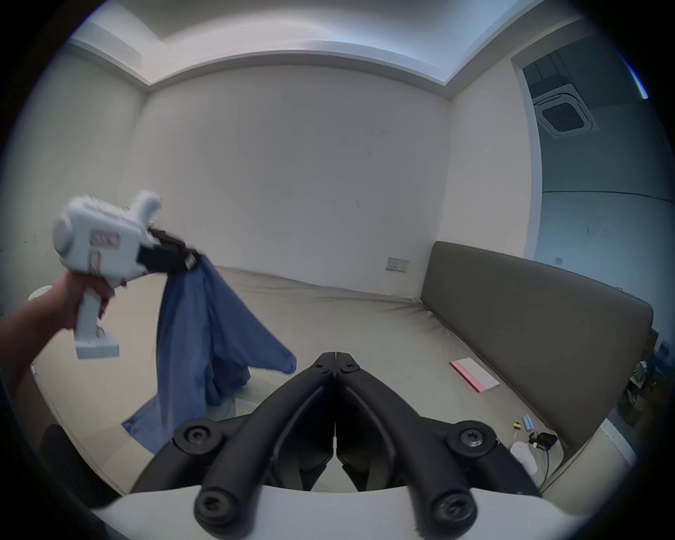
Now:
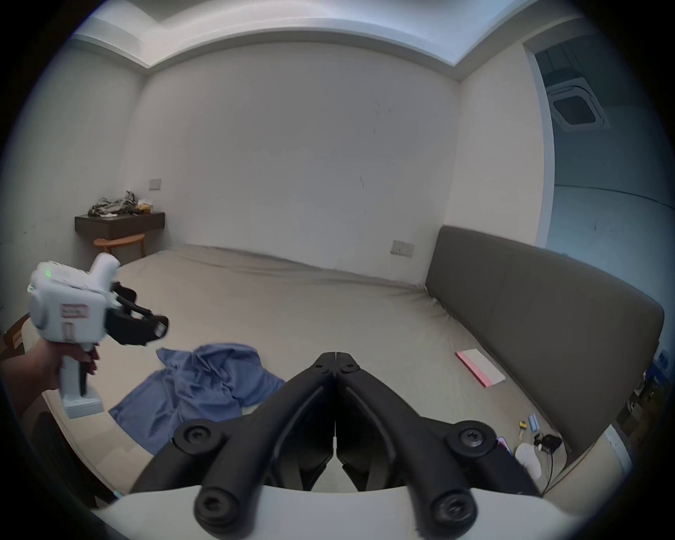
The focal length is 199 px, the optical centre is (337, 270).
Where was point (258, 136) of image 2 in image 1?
[257, 157]
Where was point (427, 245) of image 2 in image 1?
[421, 260]
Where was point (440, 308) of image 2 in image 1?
[435, 320]
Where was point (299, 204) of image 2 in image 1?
[297, 224]
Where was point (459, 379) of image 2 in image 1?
[453, 386]
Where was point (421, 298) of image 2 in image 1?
[416, 312]
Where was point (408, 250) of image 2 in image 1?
[403, 266]
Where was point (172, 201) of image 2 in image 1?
[174, 219]
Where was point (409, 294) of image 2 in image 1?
[405, 308]
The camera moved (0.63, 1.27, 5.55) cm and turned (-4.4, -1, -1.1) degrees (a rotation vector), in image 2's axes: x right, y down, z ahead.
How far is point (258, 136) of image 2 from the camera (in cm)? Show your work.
Match in image 1: (257, 157)
Lens distortion: too large to triangulate
Depth by eye ≈ 115.3 cm
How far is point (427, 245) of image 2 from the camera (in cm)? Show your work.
Match in image 1: (421, 260)
Lens distortion: small
With the camera's turn undone = (421, 260) rotated by (4.4, 1, 1.1) degrees = (426, 246)
Disparity in x = 426 - 427 = -1 px, too small to triangulate
Depth by eye ≈ 142.4 cm
